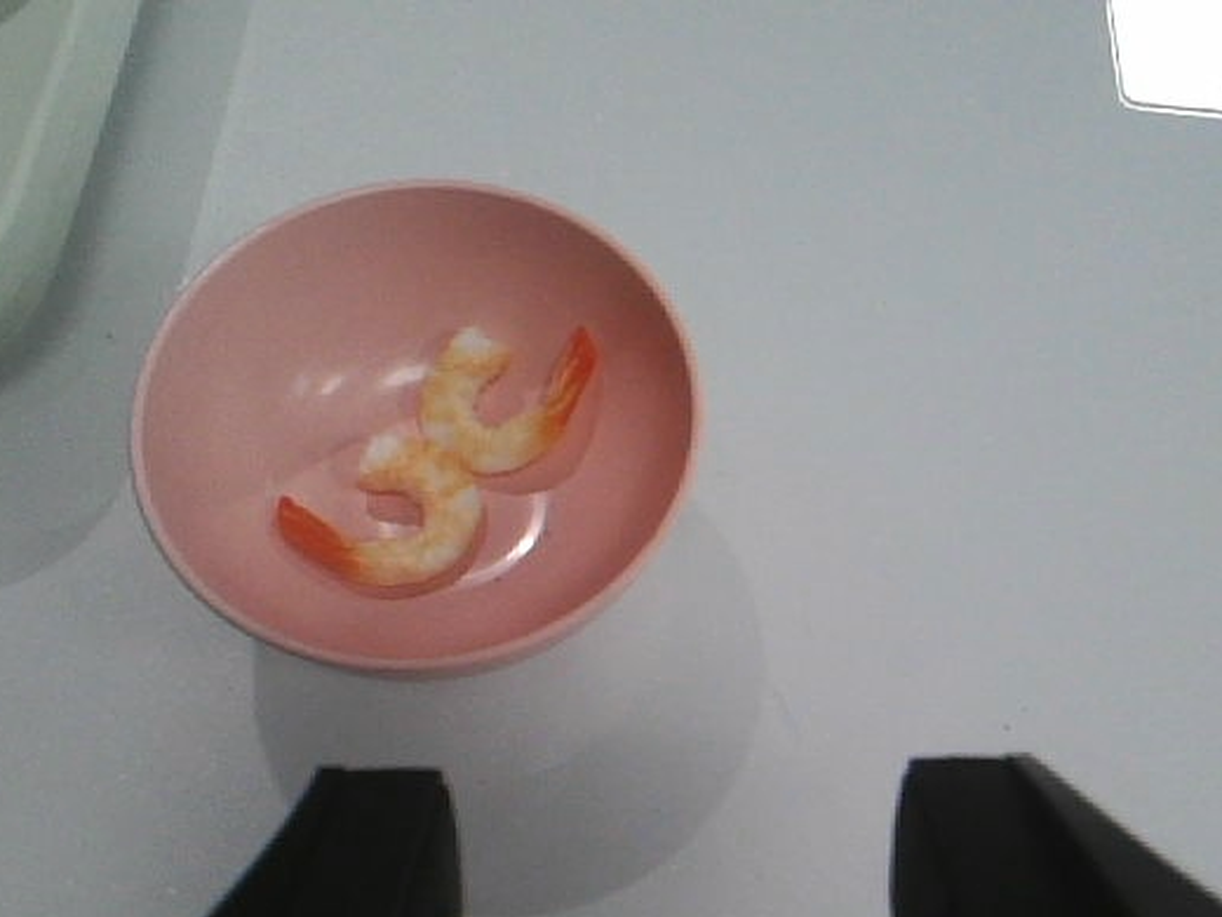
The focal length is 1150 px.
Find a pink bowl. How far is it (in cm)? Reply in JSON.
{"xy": [292, 353], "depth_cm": 31.2}
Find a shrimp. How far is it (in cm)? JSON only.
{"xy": [497, 447], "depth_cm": 32.3}
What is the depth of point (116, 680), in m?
0.307
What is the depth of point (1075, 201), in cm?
39.2
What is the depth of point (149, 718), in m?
0.303
